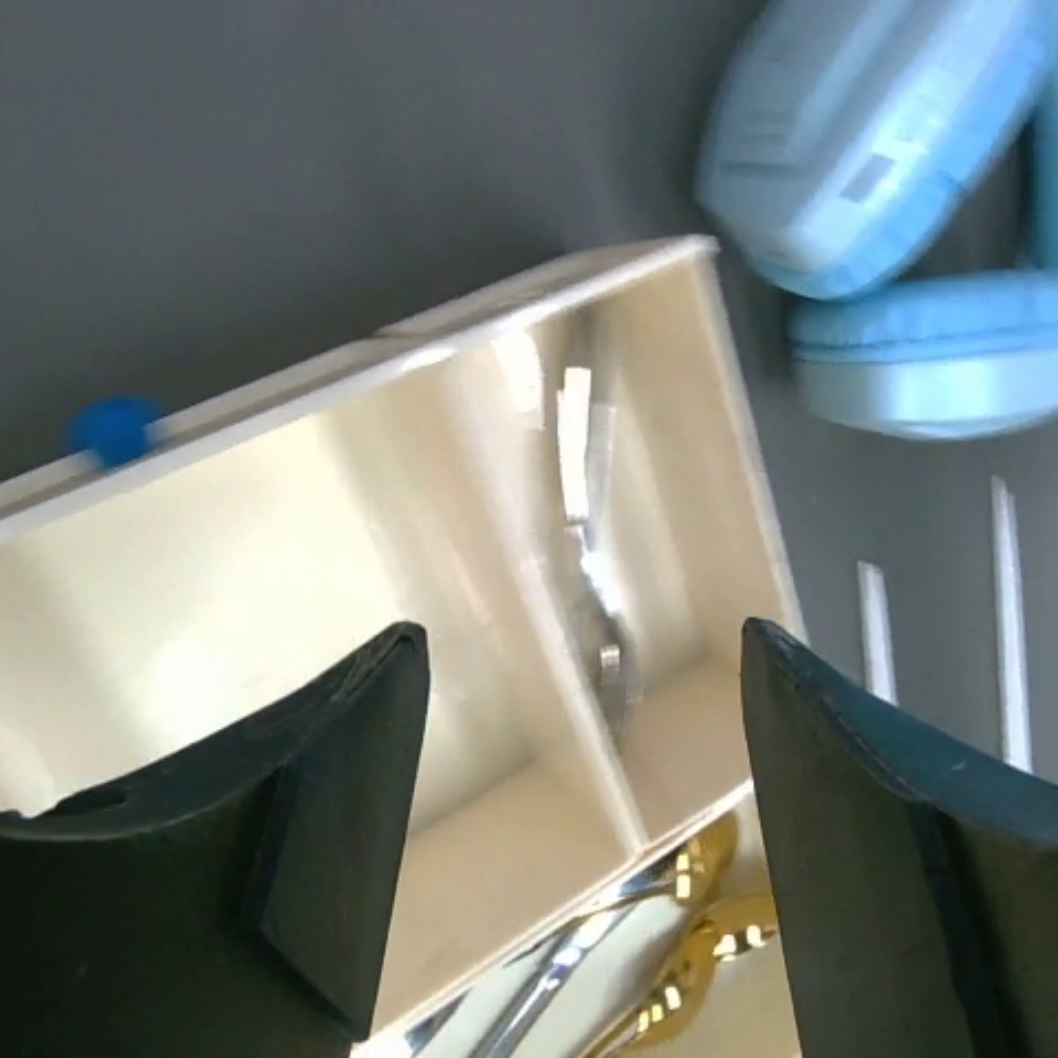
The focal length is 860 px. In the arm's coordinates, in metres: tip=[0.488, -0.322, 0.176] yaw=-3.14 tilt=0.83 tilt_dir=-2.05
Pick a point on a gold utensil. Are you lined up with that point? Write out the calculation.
Gold utensil: pixel (732, 926)
Spot straight below the gripper: (385, 528)
Error right in the picture ≈ 0.145 m
Error up in the picture ≈ -0.186 m
Picture right, in the arm's axes = (cos(yaw), sin(yaw)) = (cos(-3.14), sin(-3.14)) = (-1.000, -0.002)
Picture up, in the arm's axes = (-sin(yaw), cos(yaw)) = (0.002, -1.000)
Move = error right × picture right + error up × picture up = 0.145 × (-1.000, -0.002) + (-0.186) × (0.002, -1.000) = (-0.145, 0.186) m
Target = tip + move = (0.488, -0.322) + (-0.145, 0.186) = (0.343, -0.136) m
Length of the move = √((-0.145)² + 0.186²) = 0.236 m
Lined up (within 0.02 m)? 0.236 ≥ 0.02, so no
